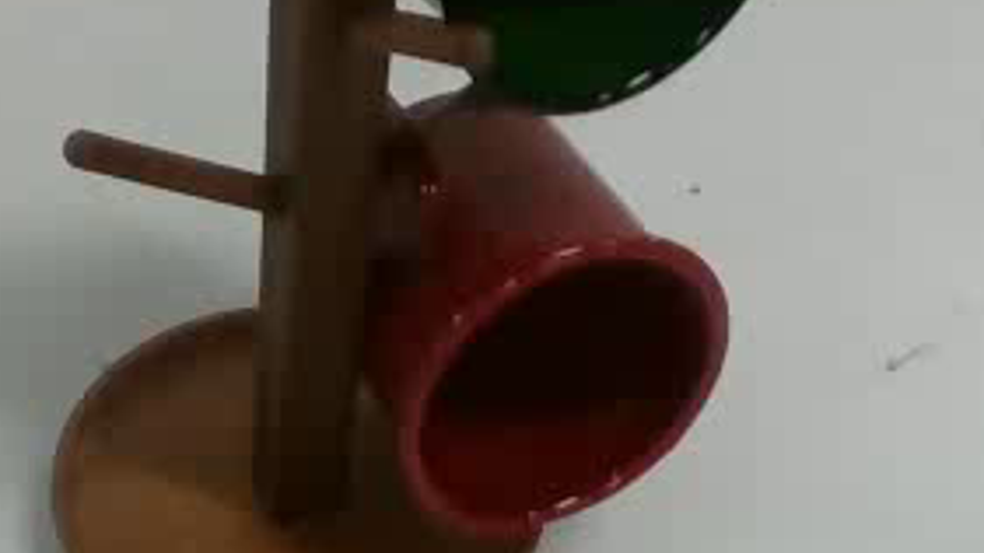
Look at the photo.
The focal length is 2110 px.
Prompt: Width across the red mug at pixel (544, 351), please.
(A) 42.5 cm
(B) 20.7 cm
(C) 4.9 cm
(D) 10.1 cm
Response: D

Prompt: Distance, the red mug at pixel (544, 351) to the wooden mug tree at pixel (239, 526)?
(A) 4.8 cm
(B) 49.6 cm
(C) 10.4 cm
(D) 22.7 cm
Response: C

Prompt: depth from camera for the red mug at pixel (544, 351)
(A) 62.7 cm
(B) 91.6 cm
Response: A

